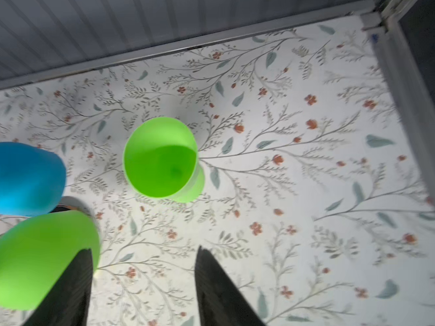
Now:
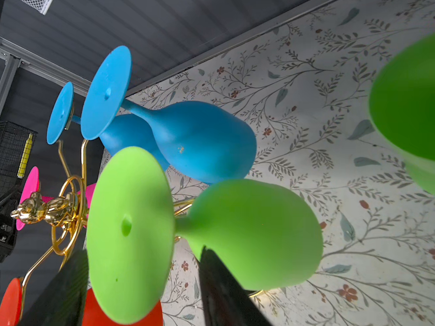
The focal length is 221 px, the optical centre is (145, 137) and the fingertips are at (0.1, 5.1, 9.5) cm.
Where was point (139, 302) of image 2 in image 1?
out of view
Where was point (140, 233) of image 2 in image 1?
out of view
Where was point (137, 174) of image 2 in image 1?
out of view
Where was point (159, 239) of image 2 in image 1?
out of view
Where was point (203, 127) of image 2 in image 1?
[12, 169]
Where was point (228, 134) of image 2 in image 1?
[39, 172]
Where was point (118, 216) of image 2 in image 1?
out of view
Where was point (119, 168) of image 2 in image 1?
out of view
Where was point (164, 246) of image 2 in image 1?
out of view
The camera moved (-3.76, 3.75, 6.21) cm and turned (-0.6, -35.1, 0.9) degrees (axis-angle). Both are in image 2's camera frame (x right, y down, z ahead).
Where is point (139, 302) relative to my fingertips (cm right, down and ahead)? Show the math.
In image 1: out of view, so can't triangulate
Depth: about 8.8 cm
Right of the camera: about -0.3 cm
Down from the camera: about 6.1 cm
Offset = (right, down, depth) - fingertips = (-0.3, 6.1, 8.8) - (0.1, 5.1, 9.5) = (-0.4, 1.0, -0.7) cm
Would closing now pinch that exact spot? yes
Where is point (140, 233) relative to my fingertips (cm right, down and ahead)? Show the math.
In image 1: out of view, so can't triangulate
Depth: about 10.1 cm
Right of the camera: about -0.3 cm
Down from the camera: about 4.1 cm
Offset = (right, down, depth) - fingertips = (-0.3, 4.1, 10.1) - (0.1, 5.1, 9.5) = (-0.4, -1.0, 0.6) cm
Would closing now pinch that exact spot? maybe
